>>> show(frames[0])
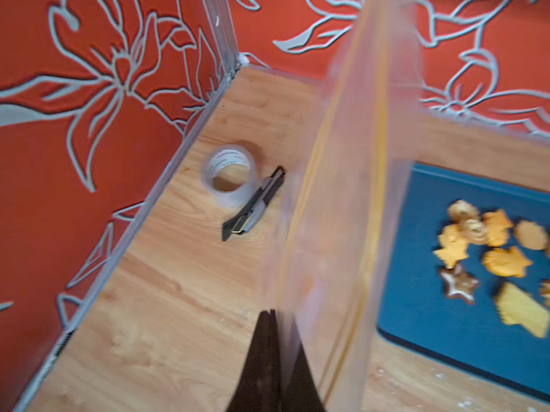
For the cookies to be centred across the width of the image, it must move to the left.
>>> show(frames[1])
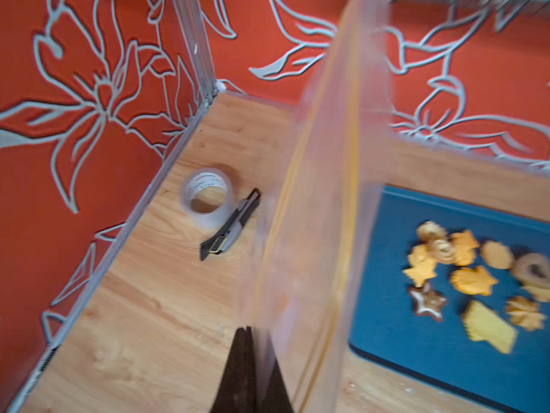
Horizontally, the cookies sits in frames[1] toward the right.
